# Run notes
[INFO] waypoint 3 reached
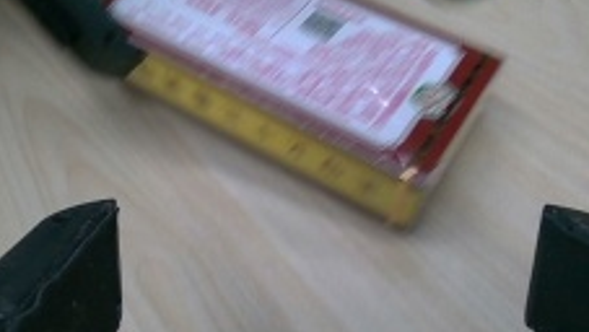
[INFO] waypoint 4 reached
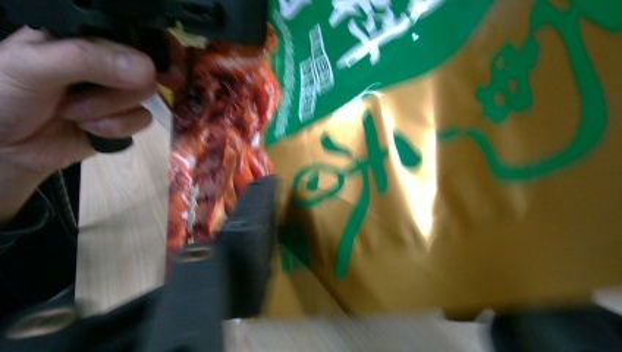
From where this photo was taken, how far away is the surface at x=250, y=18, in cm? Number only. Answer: 13.4
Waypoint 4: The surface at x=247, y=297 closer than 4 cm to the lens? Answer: no
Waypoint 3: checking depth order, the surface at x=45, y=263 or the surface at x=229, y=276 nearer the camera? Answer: surface at x=45, y=263
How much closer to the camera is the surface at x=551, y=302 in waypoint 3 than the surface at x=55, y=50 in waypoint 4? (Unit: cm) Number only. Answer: 5.2
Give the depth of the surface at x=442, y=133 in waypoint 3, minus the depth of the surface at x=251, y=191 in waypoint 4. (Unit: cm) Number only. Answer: 6.5
